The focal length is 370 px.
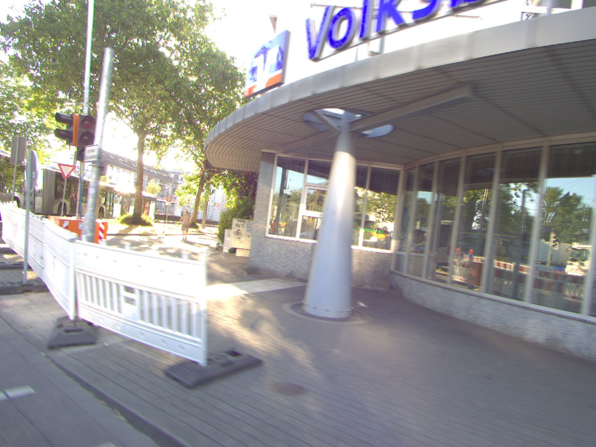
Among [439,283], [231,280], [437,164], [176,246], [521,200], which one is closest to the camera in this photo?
[521,200]

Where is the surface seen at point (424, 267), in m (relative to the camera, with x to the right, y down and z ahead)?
(2.78, 0.94, 7.95)

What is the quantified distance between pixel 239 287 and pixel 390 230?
3.93m

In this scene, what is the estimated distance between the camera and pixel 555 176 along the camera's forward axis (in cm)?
564

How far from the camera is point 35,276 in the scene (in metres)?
7.04

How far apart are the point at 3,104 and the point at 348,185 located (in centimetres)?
5225

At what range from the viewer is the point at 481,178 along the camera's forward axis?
6768mm

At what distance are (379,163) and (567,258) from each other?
179 inches

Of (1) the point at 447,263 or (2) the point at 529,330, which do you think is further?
(1) the point at 447,263

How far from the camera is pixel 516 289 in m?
5.92

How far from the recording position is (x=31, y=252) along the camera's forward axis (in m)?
7.20

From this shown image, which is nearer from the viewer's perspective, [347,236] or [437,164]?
[347,236]

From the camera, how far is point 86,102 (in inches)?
291

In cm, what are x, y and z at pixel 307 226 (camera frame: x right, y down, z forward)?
(25, 7, 926)

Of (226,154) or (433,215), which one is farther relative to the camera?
(226,154)

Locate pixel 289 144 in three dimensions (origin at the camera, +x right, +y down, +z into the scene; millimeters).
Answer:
(-183, -1695, 8301)

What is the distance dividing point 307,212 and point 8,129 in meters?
48.1

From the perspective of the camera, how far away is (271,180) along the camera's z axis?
30.3ft

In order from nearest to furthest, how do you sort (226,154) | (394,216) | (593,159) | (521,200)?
(593,159)
(521,200)
(394,216)
(226,154)

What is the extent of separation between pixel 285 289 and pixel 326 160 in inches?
129

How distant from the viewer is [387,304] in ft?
23.8

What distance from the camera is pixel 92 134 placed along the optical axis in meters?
7.29

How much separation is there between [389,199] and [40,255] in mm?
7271
